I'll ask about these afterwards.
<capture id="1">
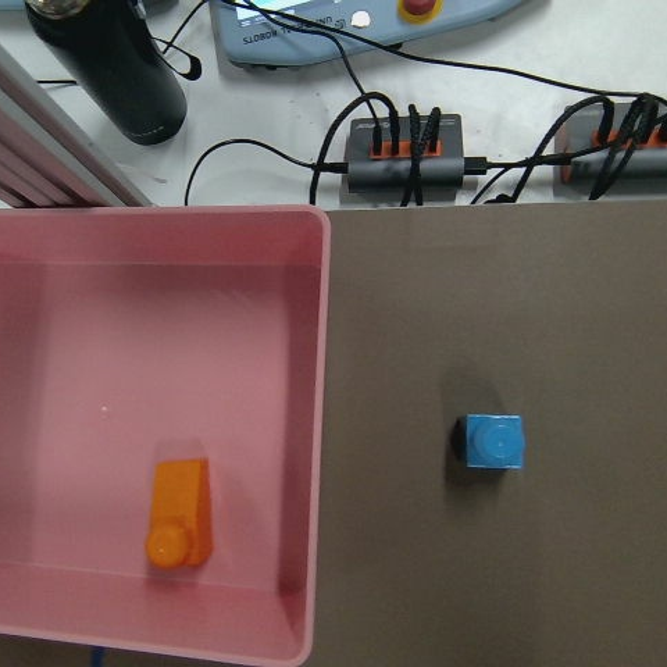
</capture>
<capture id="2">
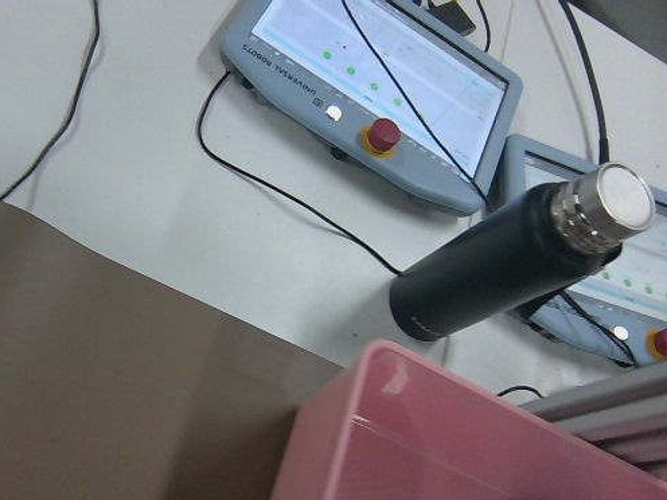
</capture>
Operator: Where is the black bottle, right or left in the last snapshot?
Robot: right
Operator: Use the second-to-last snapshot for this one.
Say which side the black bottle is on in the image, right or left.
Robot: left
